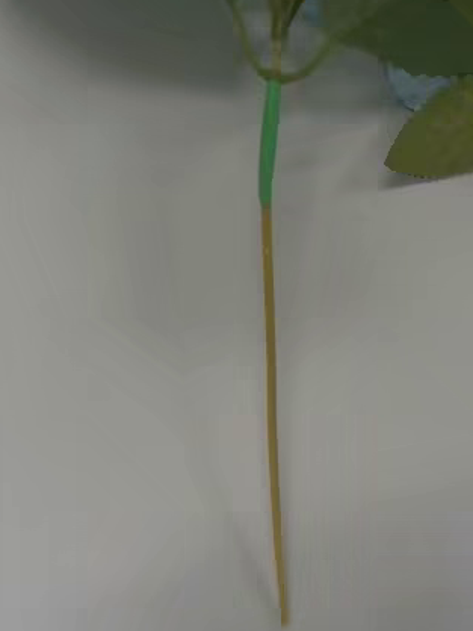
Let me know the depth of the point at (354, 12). 6.3 inches
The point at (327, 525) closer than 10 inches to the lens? yes
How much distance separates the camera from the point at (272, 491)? 7.9 inches
